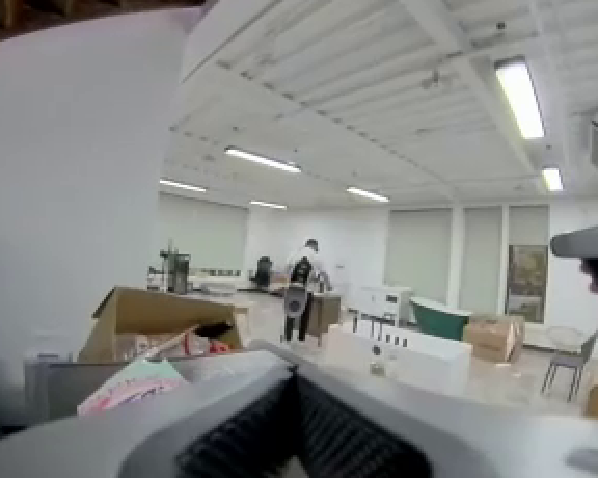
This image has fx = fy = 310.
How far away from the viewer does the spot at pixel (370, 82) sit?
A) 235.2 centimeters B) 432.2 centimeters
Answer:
A
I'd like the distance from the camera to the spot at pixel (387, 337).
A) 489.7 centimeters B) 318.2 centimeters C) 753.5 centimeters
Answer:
B
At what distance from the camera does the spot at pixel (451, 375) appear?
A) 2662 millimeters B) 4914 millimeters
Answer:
A
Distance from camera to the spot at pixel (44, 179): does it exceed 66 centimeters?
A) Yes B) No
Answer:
A
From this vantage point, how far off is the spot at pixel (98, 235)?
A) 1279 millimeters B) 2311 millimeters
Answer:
A
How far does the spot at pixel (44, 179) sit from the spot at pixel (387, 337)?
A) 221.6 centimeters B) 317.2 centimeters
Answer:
B
